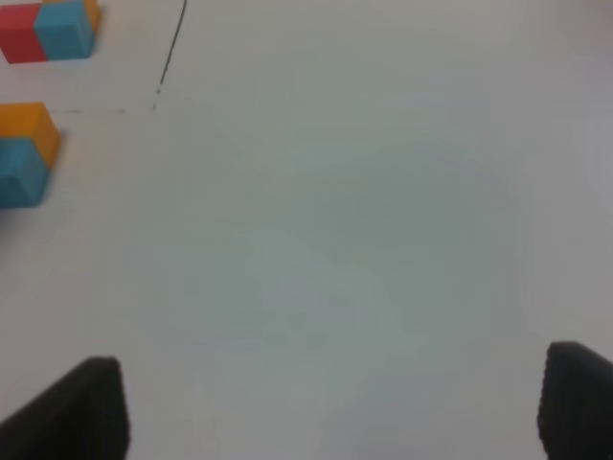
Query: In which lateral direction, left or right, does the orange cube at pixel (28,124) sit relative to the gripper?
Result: left
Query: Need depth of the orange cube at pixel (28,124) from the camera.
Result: 16.7 in
